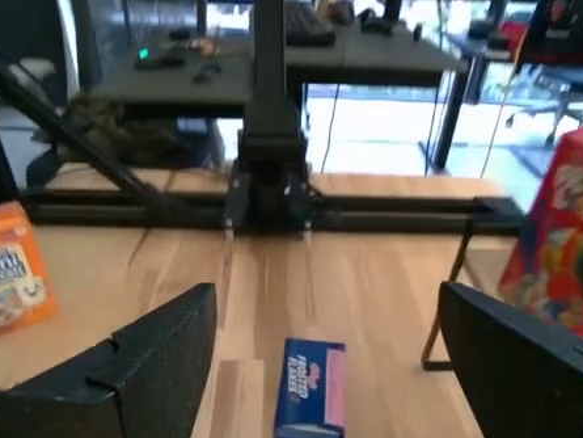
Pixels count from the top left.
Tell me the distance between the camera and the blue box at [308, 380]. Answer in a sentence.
Its depth is about 10.3 inches.

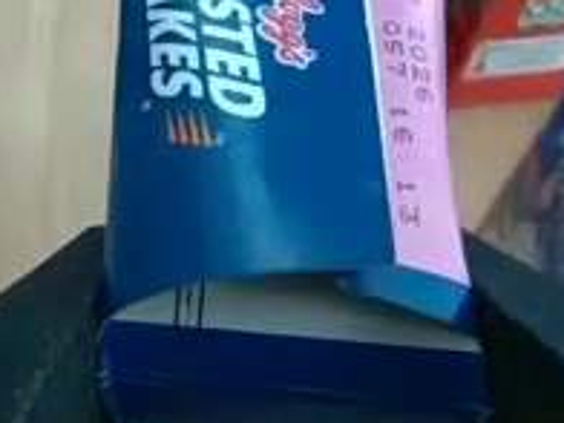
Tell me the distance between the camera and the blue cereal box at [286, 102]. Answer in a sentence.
Its depth is about 3.7 inches.

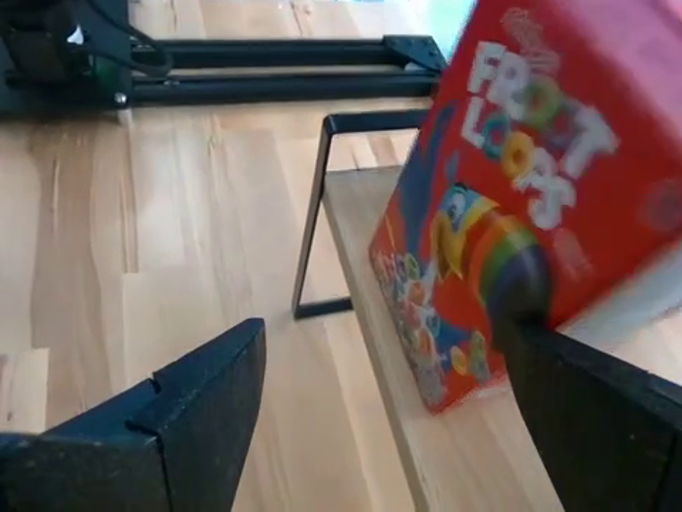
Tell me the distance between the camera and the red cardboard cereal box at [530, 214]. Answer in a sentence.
Its depth is about 4.0 inches.

